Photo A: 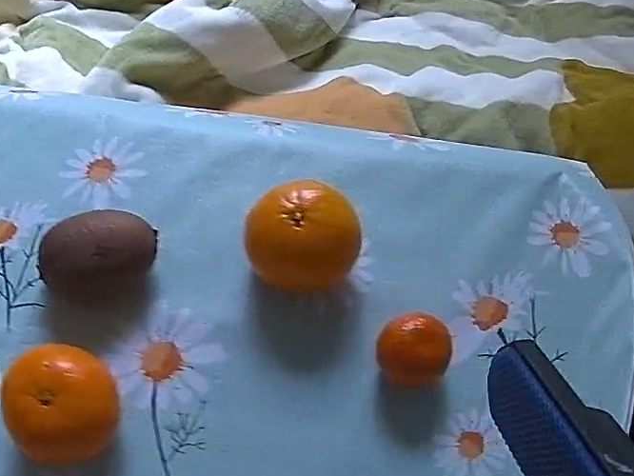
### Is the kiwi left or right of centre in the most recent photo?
left

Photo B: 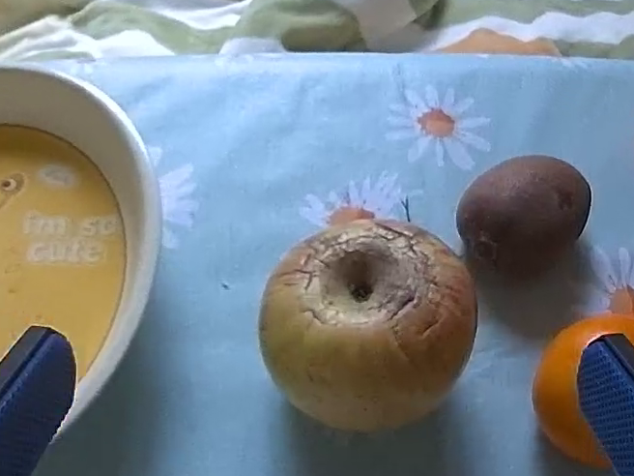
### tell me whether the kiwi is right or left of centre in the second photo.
right

